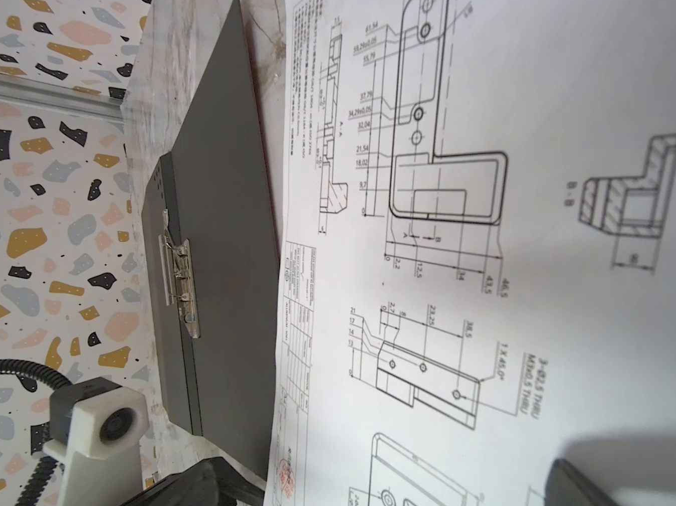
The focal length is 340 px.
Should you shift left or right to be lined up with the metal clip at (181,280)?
It's left for the metal clip at (181,280).

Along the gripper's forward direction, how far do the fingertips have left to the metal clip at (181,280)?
Still 27.5cm.

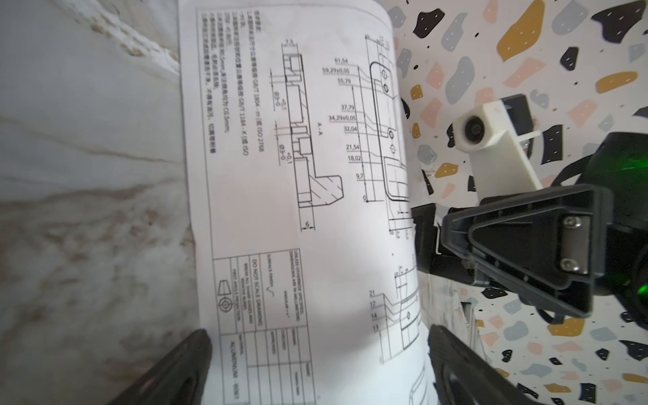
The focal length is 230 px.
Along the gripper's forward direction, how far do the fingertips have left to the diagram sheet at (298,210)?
Still 3.6cm.

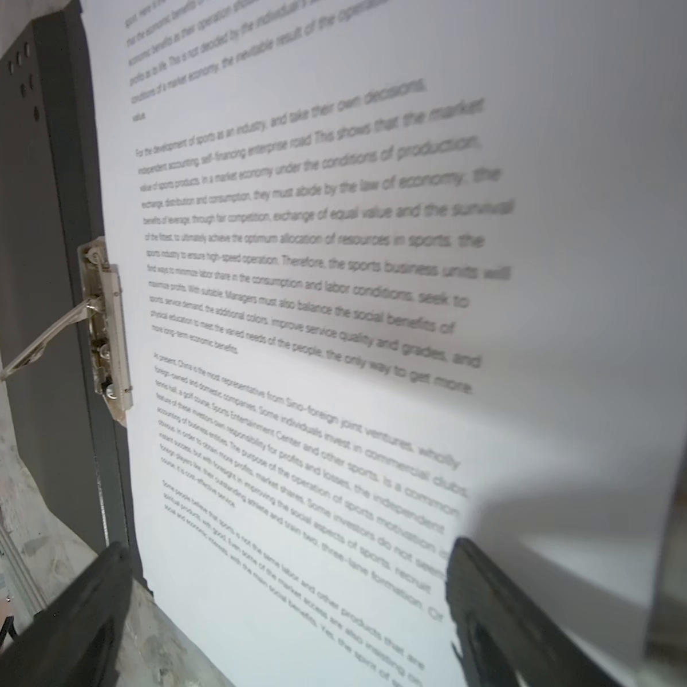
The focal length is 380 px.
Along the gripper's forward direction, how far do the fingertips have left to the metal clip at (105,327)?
Still 12.6cm.

